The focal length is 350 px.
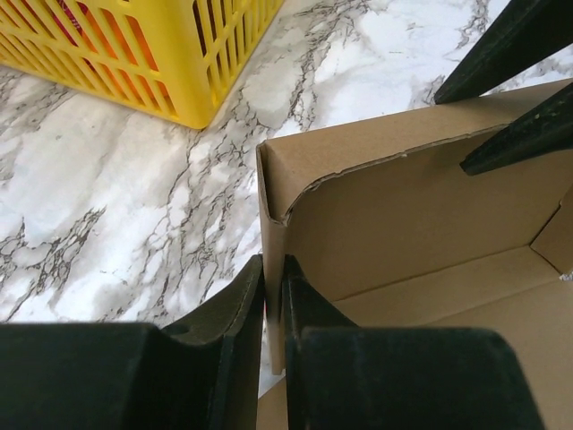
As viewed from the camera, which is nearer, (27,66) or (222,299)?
(222,299)

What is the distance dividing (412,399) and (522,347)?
0.764ft

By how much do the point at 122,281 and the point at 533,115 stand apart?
238 millimetres

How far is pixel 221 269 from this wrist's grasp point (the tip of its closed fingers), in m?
0.100

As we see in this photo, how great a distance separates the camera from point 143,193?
0.860 feet

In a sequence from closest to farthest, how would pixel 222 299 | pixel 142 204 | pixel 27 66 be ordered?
pixel 222 299 → pixel 142 204 → pixel 27 66

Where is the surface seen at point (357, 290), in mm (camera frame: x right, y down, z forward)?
(42, 44, 214)

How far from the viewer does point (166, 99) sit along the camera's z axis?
25.1 centimetres

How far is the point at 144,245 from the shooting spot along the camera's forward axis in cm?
24.5

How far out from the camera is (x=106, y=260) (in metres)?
0.241

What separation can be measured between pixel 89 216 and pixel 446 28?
365 mm

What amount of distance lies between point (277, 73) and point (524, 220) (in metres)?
0.227

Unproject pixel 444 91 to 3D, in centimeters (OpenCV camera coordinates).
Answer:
(5.5, -4.5, 12.4)

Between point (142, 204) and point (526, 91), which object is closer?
point (526, 91)

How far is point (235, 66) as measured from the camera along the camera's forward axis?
27.9 centimetres

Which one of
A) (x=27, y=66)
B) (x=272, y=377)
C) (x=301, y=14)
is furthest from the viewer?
(x=301, y=14)

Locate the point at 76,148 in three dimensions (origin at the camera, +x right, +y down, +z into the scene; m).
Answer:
(-0.169, -0.057, 0.277)

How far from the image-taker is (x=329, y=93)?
0.999 ft

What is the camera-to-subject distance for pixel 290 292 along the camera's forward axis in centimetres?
10.1

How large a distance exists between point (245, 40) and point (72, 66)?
0.429ft

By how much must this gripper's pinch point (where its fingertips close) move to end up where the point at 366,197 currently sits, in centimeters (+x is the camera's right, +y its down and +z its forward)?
(4.0, -2.8, 0.1)

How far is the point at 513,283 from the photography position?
23.0cm

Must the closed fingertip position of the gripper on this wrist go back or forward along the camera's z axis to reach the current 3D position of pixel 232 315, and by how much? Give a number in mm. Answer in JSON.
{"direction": "back", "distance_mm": 65}

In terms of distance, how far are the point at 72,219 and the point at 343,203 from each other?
209 millimetres

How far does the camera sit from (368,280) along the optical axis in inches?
8.21

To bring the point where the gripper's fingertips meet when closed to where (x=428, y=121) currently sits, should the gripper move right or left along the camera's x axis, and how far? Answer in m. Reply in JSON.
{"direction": "right", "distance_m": 0.052}

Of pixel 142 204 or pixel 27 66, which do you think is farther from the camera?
pixel 27 66
